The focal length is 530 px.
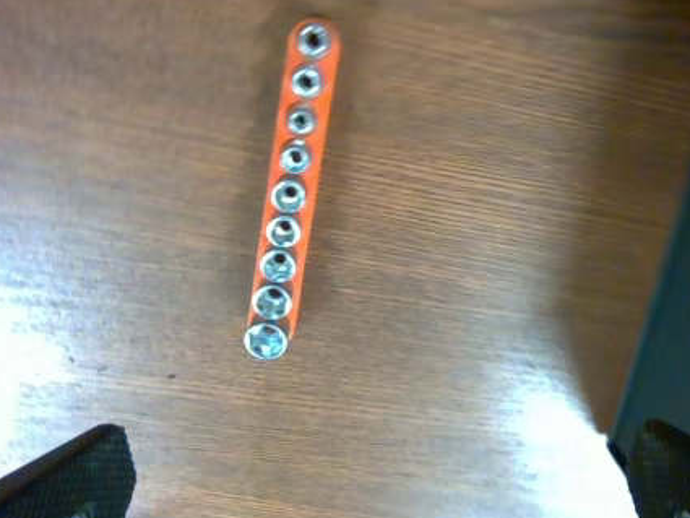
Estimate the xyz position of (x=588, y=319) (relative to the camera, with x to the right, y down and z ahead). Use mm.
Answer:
(103, 25, 214)

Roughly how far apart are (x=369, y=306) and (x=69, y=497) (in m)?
0.15

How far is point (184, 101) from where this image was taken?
0.632ft

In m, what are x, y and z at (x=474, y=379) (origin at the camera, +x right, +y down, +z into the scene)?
(0.057, 0.052, 0.225)

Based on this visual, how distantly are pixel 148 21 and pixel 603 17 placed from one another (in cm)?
15.6

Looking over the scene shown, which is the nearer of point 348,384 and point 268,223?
point 268,223

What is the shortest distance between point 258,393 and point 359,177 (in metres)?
0.10

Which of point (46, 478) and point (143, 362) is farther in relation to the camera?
point (143, 362)

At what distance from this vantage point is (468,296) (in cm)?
21.3

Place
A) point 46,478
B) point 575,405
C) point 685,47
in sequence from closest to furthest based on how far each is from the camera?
point 46,478 → point 685,47 → point 575,405

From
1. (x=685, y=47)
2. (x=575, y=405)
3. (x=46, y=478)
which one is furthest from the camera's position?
(x=575, y=405)

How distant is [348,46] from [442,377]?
138mm

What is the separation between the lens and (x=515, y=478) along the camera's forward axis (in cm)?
24.3

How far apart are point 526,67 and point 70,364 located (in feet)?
0.71

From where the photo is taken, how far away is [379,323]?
0.717ft

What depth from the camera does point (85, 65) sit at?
190mm

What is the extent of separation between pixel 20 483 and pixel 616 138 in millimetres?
200

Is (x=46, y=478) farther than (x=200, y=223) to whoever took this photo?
No

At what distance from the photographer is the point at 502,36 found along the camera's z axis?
180mm

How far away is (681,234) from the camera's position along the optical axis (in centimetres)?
19.8

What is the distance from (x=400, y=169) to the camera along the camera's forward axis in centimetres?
19.7

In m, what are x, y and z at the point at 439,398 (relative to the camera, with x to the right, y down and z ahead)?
(0.042, 0.062, 0.229)

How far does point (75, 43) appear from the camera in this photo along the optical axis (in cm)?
18.8
